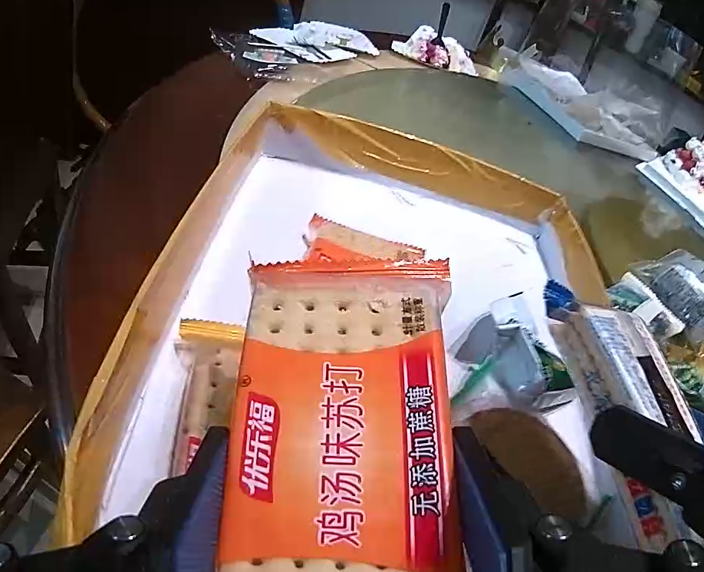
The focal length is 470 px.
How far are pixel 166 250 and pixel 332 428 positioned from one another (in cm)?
11.0

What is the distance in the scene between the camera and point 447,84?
25.23 inches

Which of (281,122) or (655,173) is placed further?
(655,173)

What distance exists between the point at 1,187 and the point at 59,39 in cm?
81.5

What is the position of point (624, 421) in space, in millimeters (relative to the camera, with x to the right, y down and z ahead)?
(83, 40, 122)

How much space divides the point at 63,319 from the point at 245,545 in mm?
193

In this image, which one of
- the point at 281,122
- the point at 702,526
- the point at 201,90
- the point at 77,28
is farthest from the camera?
the point at 77,28

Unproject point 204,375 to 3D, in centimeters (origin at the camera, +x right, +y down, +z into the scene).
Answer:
(-5.5, 3.3, 16.8)

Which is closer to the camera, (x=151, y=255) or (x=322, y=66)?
(x=151, y=255)

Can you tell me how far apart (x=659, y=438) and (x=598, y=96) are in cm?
62.7

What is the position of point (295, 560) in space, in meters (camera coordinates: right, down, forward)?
(-0.012, 0.058, 0.088)

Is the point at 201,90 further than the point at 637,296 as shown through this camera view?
Yes

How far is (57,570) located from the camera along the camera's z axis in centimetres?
6.2

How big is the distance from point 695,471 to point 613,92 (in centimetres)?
68.9

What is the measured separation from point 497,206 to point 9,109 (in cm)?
130.1

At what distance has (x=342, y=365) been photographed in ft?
0.390

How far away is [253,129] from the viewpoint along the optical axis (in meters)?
0.275

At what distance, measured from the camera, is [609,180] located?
22.20 inches

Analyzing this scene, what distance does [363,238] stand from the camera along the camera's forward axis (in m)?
0.248

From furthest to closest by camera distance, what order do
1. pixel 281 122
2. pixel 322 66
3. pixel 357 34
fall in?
pixel 357 34 → pixel 322 66 → pixel 281 122

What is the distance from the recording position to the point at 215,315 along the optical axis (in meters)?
0.213

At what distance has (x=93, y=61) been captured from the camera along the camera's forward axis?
1355 millimetres

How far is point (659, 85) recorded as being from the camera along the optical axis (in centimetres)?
59.5
